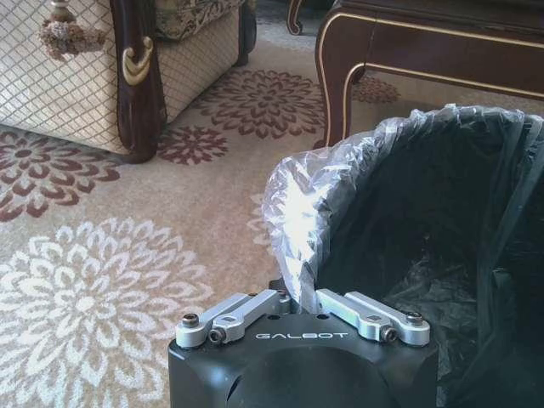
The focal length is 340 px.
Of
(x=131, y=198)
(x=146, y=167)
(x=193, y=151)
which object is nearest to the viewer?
(x=131, y=198)

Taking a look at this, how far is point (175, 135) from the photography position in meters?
1.062

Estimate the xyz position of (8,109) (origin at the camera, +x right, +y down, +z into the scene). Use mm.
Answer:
(-684, -256, 851)

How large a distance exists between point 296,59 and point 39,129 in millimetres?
1186

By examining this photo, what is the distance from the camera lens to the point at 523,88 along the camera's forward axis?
716mm

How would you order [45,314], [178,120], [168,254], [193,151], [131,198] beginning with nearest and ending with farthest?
[45,314] → [168,254] → [131,198] → [193,151] → [178,120]

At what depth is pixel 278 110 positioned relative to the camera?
4.088 ft

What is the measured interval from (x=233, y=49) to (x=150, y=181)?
2.486ft

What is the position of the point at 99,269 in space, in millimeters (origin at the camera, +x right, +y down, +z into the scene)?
(-355, 122, 673)

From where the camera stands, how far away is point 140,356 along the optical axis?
1.817 feet

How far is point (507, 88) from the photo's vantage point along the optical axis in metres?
0.718

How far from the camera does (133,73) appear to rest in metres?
0.771

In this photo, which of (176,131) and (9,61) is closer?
(9,61)

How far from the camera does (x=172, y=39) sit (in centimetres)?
88.9

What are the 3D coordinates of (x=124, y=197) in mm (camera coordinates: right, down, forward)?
(-375, -28, 834)

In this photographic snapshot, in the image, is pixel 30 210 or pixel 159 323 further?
pixel 30 210

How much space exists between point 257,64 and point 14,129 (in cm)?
100.5

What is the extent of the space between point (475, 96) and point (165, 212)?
4.751 ft

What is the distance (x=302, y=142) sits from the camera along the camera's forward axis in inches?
43.03

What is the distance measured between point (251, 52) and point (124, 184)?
111.9 cm

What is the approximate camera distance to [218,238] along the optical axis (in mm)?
762

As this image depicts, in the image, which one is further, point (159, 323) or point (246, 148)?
point (246, 148)

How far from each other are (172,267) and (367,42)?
2.119 ft
